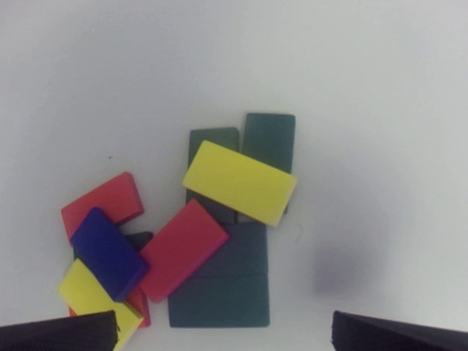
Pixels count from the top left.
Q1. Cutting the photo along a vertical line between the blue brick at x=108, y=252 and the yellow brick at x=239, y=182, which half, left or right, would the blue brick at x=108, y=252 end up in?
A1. left

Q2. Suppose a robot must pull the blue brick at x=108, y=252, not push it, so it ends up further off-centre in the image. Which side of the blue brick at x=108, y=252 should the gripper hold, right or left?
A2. left

